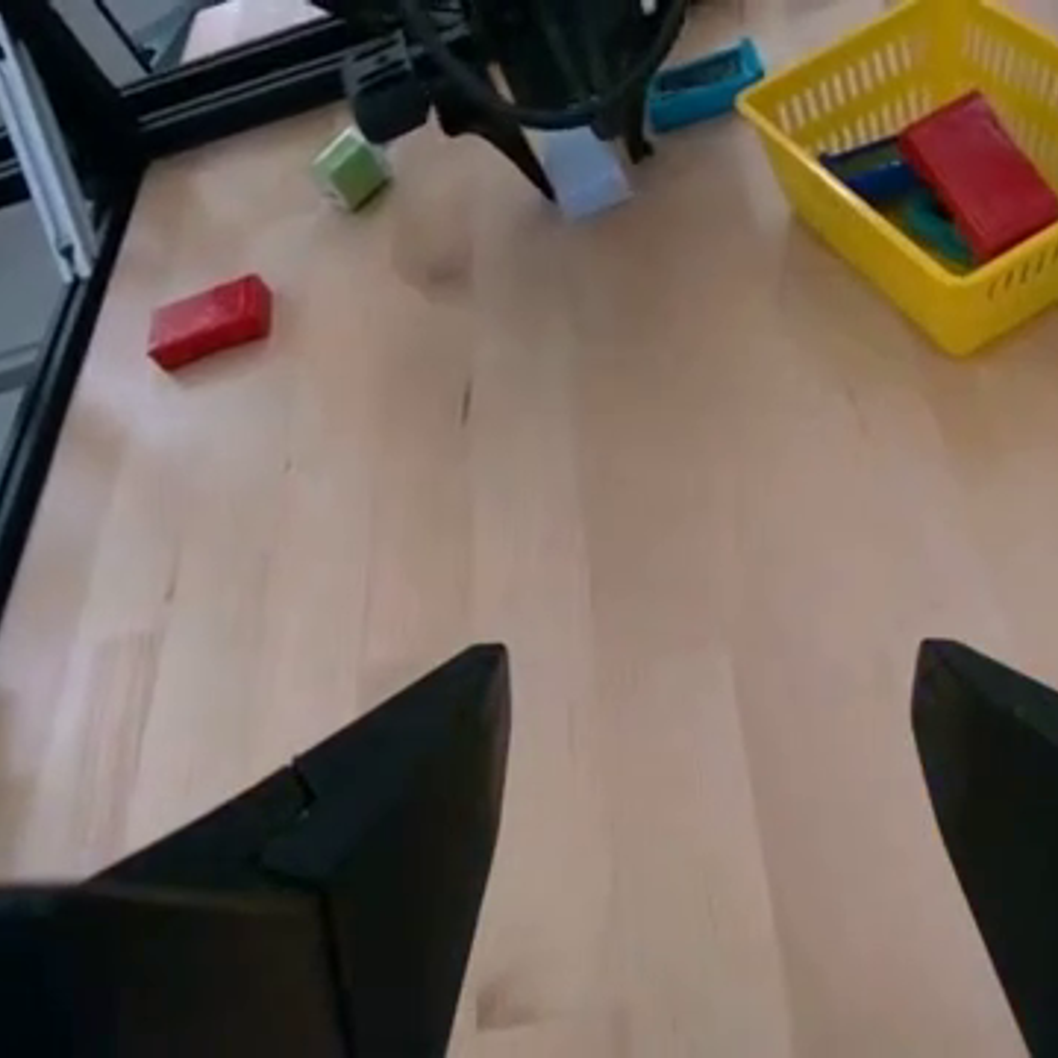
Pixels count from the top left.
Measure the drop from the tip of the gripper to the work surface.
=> 7.8 inches
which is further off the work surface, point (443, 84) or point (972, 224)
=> Point (443, 84)
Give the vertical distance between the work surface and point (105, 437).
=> 0.0 inches
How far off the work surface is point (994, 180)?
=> 1.5 inches
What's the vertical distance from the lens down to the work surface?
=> 11.8 inches
